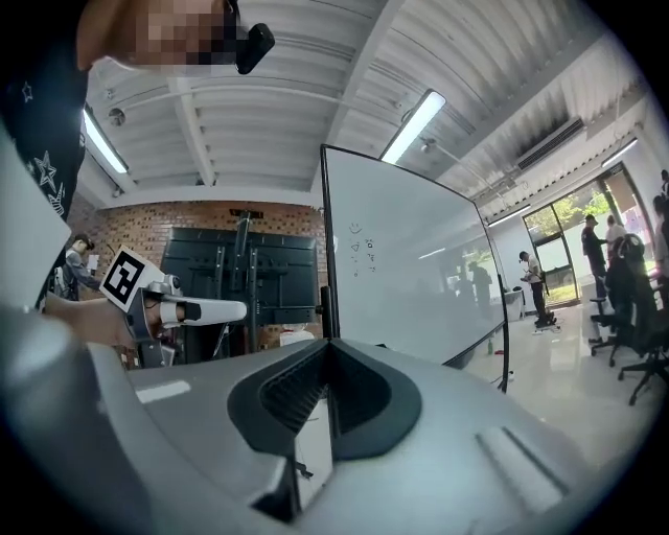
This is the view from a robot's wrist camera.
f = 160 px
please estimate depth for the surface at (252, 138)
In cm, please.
126.6 cm
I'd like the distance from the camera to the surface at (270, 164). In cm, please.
162.6 cm
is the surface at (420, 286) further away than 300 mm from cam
yes
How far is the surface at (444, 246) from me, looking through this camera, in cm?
56.8 cm
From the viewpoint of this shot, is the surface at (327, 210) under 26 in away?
yes
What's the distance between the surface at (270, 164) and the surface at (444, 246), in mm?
1972 mm
